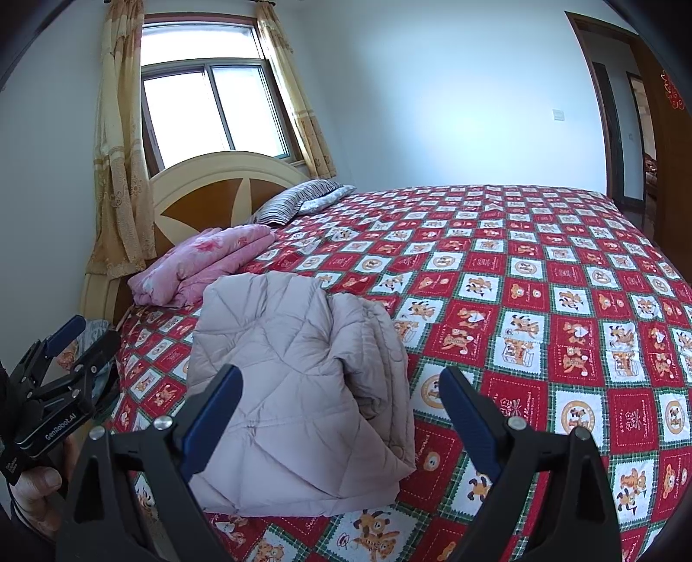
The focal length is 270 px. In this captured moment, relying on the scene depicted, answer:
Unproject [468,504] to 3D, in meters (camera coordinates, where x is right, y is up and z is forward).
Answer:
(0.125, -0.201, 0.172)

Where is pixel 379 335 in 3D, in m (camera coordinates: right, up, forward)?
(0.045, -0.043, 0.281)

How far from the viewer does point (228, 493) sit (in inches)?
6.81

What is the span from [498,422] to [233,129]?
79.47 inches

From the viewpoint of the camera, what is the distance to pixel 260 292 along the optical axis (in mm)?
337

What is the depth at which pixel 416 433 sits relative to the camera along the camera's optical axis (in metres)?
0.263

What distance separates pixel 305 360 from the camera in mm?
234

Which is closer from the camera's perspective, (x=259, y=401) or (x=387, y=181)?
(x=259, y=401)

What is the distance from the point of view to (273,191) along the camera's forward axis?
1.645m

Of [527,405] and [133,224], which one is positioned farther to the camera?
[133,224]

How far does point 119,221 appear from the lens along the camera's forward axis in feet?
2.729

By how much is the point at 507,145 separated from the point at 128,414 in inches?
101.56

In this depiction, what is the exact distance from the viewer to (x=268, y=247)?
3.441 ft

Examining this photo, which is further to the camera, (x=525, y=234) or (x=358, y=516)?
(x=525, y=234)

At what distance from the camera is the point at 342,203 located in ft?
4.850

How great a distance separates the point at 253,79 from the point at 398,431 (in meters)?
2.367

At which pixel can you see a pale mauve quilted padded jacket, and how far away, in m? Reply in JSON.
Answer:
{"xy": [299, 389], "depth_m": 0.208}

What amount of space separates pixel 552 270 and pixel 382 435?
49.6cm
